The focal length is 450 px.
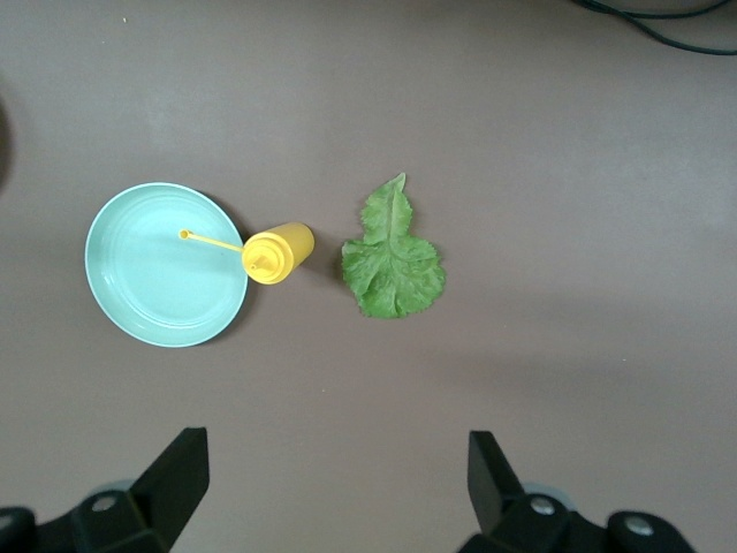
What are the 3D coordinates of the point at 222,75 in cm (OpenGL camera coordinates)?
(-17.1, 23.3, -50.9)

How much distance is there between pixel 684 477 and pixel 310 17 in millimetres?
730

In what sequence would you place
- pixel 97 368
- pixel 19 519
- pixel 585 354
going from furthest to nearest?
pixel 97 368, pixel 585 354, pixel 19 519

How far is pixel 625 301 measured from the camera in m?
0.534

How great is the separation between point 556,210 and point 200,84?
1.437ft

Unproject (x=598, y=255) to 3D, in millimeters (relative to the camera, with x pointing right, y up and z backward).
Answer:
(268, 28, -525)

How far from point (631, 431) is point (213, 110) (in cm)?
65.0

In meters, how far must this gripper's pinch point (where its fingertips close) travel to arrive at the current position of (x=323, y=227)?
0.394

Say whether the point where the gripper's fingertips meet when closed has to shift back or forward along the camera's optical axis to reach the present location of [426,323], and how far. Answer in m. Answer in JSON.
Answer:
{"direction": "forward", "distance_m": 0.388}

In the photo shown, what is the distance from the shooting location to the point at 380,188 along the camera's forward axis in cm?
52.1

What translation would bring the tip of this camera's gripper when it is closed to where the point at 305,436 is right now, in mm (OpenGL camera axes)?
(-76, -149, -426)

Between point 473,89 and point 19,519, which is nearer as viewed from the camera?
point 19,519

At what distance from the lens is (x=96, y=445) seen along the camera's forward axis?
1.997 feet

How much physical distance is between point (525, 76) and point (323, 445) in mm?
515

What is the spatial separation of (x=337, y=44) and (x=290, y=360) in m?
0.380

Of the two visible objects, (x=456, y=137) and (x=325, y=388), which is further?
(x=325, y=388)

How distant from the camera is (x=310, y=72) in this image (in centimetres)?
50.3

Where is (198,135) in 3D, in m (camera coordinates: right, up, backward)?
(-0.204, 0.169, -0.523)

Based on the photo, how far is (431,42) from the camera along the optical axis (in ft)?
1.611

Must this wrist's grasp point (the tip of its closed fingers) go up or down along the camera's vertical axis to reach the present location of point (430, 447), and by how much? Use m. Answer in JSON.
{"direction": "down", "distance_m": 0.162}

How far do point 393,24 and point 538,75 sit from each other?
17.0cm

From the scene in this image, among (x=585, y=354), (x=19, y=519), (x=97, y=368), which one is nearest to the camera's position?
(x=19, y=519)

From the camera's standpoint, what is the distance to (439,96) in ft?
1.644

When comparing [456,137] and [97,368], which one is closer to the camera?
[456,137]

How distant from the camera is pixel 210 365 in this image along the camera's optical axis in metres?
0.578

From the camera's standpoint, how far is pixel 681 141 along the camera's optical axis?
497 millimetres

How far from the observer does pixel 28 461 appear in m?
0.618
